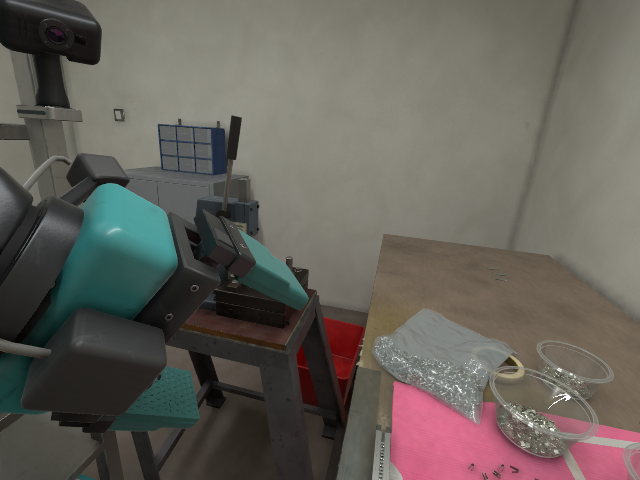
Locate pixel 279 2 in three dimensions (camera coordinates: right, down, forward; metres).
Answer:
(-0.237, -1.391, 1.842)

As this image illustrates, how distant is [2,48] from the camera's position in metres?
1.950

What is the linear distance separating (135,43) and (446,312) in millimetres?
2537

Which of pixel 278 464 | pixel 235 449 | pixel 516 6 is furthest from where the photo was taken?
pixel 516 6

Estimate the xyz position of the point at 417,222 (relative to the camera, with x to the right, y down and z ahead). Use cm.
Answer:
(62.4, -11.2, 201.4)

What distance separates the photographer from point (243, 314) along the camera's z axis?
0.847 metres

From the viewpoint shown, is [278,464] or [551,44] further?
[551,44]

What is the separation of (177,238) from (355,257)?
2.063 meters

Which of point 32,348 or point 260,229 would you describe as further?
point 260,229

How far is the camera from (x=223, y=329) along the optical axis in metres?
0.813

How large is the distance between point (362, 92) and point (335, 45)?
0.306 metres

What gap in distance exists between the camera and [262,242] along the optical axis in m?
2.325

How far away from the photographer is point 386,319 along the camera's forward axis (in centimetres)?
81.7

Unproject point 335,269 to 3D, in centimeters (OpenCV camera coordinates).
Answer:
(11.1, 21.1, 224.6)

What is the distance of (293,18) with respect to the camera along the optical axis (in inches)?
72.78

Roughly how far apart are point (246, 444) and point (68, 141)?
2546 millimetres

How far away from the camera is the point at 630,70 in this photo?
3.582 ft

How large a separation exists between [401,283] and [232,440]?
94.4cm

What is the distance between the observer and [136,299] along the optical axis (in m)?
0.128

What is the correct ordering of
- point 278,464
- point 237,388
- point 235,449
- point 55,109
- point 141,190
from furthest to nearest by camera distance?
point 141,190, point 237,388, point 235,449, point 278,464, point 55,109

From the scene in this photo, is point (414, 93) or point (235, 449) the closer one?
point (235, 449)

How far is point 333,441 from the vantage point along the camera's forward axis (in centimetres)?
129.9

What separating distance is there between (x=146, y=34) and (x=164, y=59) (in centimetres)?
19.1
